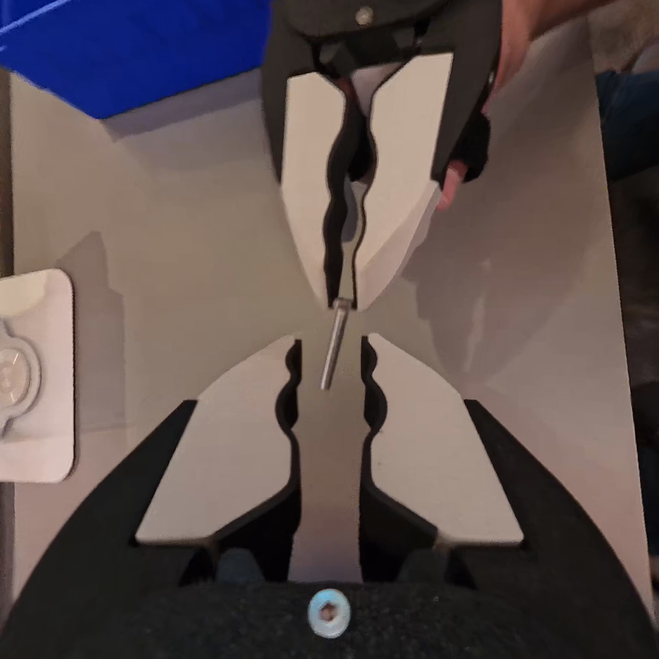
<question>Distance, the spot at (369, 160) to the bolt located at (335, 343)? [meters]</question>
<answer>~0.095 meters</answer>
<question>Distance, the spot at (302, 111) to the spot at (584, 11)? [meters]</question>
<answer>~0.182 meters</answer>
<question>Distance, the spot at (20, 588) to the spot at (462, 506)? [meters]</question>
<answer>~0.527 meters</answer>
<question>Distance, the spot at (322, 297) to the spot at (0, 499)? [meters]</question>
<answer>~0.477 meters</answer>
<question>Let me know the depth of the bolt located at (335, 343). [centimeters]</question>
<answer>~16.1 centimeters</answer>
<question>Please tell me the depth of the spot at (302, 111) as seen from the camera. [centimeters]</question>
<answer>~15.5 centimeters</answer>
